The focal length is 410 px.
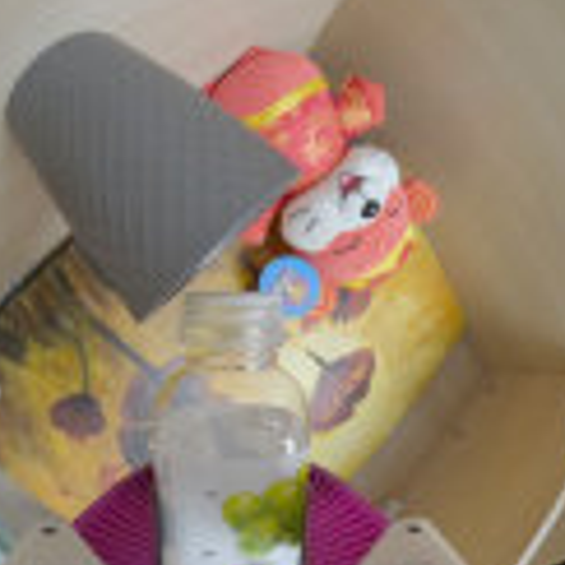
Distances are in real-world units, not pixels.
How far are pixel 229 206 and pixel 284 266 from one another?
0.729ft

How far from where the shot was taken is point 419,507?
0.45 meters

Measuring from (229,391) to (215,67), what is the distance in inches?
9.61

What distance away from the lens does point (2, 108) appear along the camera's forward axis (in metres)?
0.12

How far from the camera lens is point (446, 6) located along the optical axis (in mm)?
247

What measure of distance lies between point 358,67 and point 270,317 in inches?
13.60

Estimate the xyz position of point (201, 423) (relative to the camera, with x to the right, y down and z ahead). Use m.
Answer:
(-0.023, 0.041, 0.111)

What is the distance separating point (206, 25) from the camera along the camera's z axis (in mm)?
200

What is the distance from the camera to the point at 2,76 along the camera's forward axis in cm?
10.8

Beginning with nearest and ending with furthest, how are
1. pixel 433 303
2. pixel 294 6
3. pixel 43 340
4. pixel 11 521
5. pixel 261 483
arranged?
pixel 261 483 < pixel 294 6 < pixel 43 340 < pixel 11 521 < pixel 433 303

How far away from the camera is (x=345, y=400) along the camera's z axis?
1.414 ft

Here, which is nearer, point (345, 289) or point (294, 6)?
point (294, 6)

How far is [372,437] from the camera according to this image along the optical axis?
45.6 cm

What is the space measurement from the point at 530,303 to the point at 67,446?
1.666ft

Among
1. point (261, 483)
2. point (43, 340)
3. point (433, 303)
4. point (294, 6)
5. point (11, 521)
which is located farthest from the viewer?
point (433, 303)

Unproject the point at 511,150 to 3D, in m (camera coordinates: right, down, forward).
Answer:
(0.211, -0.120, 0.308)

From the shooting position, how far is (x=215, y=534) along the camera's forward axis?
10.5 cm

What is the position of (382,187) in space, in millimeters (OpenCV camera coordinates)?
(77, -72, 299)

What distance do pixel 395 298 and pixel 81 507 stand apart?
0.40 m

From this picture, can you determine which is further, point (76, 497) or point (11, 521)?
point (11, 521)

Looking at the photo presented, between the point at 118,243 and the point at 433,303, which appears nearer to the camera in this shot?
the point at 118,243

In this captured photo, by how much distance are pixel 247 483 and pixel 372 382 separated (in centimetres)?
36.5

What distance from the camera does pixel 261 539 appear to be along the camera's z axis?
0.11 meters
